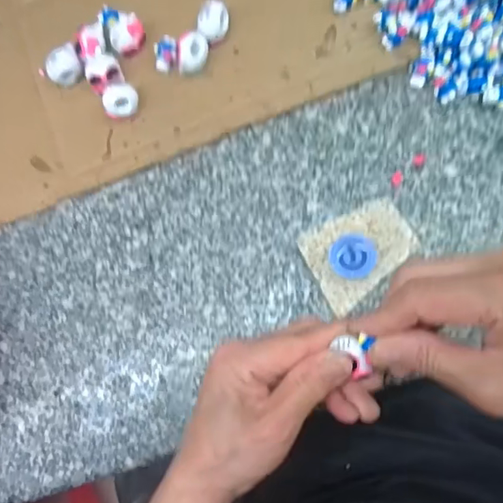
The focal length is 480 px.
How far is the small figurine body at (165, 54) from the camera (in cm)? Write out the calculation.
Endpoints: (166, 35), (166, 73)
Actual span ~ 2.8 cm
Apparent span = 73 - 35 = 38 px
Distance = focal length * actual span / apparent span = 480 * 2.8 / 38 = 35.4 cm
